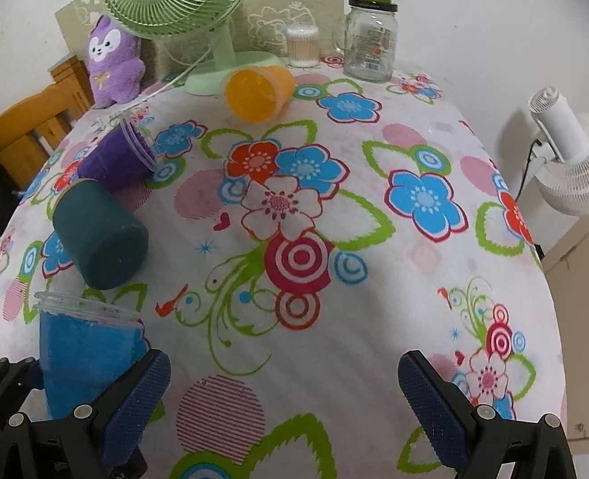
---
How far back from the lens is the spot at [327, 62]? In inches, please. 17.3 inches
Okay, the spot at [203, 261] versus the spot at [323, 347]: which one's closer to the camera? the spot at [323, 347]
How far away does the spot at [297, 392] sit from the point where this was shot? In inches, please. 5.8 inches
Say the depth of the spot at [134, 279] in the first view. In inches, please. 7.7 inches
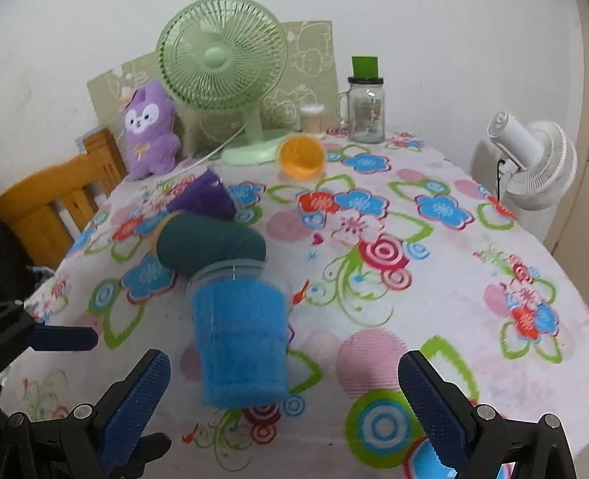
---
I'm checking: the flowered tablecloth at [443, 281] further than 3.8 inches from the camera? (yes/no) yes
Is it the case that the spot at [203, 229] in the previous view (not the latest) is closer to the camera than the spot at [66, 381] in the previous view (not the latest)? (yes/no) no
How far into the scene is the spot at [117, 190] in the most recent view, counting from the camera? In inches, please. 21.2 inches
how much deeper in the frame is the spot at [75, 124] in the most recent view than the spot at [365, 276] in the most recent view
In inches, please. 10.5 inches
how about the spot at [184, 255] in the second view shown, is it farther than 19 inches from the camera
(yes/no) no
